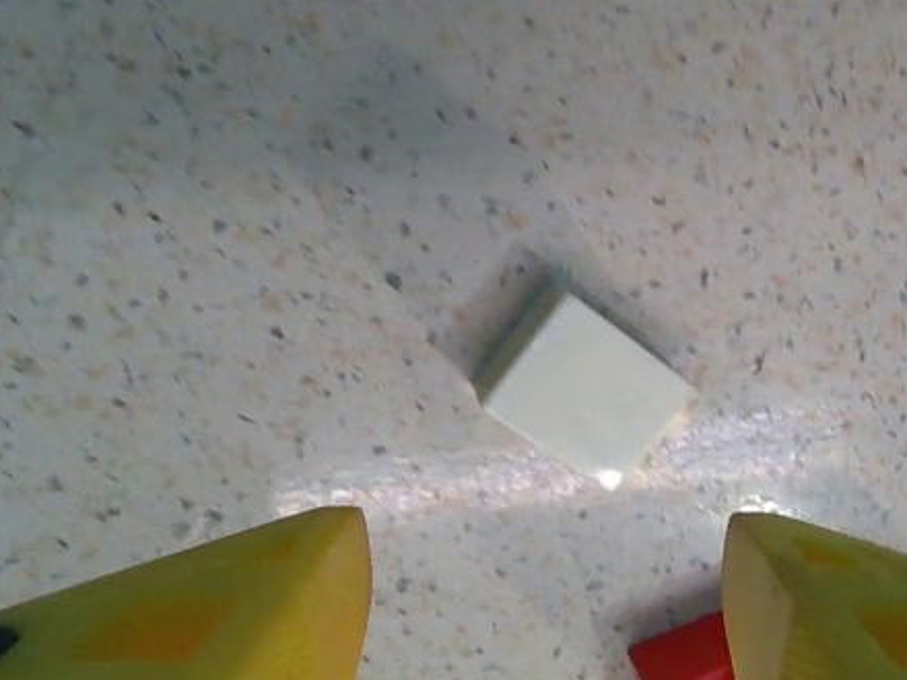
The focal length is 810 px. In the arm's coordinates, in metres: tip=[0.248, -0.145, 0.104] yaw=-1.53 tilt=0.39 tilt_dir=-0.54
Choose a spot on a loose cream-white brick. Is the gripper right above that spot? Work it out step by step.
Loose cream-white brick: pixel (580, 386)
Where the gripper would land: (458, 347)
Gap right in the image: about 0.025 m
Gap up in the image: about -0.006 m
Image right, in the arm's axes = (cos(yaw), sin(yaw)) = (cos(-1.53), sin(-1.53)) = (0.041, -0.999)
Image up, in the arm's axes = (-sin(yaw), cos(yaw)) = (0.999, 0.041)
Move = gap right * image right + gap up * image up = 0.025 * (0.041, -0.999) + (-0.006) * (0.999, 0.041) = (-0.005, -0.025) m
New position = tip + move = (0.248, -0.145) + (-0.005, -0.025) = (0.243, -0.170) m
Distance to move = sqrt((-0.005)^2 + (-0.025)^2) = 0.025 m
Lined up (within 0.02 m)? 0.025 >= 0.02, so no
